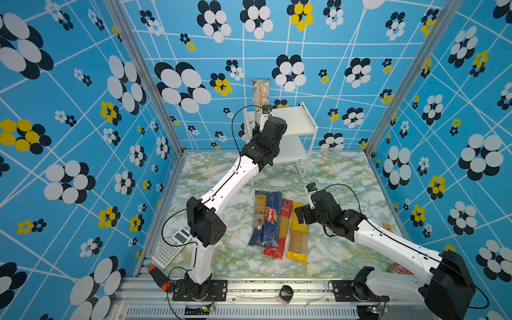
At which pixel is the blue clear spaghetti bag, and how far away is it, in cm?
(256, 239), 84.9 cm
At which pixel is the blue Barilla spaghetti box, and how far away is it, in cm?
(274, 200), 95.1 cm
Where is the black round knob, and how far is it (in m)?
(286, 292), 0.655 m
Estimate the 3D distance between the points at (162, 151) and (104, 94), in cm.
44.0
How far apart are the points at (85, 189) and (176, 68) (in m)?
0.604
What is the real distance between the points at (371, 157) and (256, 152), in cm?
97.1
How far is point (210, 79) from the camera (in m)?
0.925
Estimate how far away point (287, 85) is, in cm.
95.2
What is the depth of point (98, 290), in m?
0.669
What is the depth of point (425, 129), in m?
0.829
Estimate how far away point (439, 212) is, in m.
0.771
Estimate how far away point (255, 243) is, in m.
0.835
